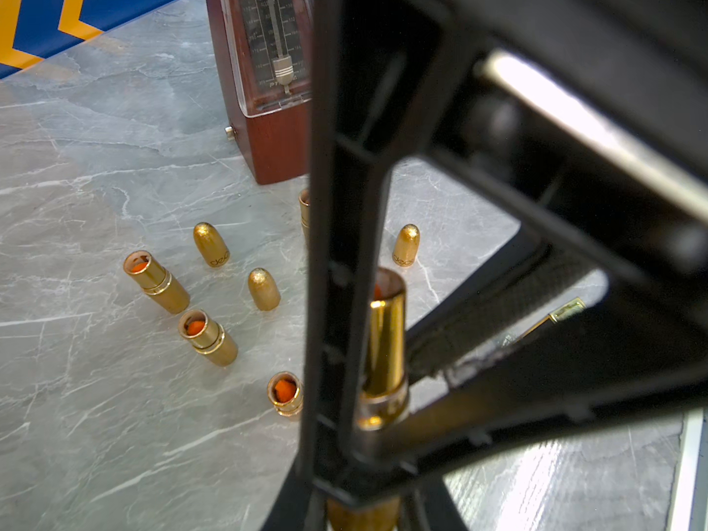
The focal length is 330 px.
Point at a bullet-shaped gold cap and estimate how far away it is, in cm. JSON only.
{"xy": [209, 239], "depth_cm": 24.8}
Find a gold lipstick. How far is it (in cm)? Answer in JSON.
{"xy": [159, 285], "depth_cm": 21.8}
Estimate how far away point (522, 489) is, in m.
0.204
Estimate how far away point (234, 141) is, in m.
0.343
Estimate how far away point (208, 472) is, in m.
0.201
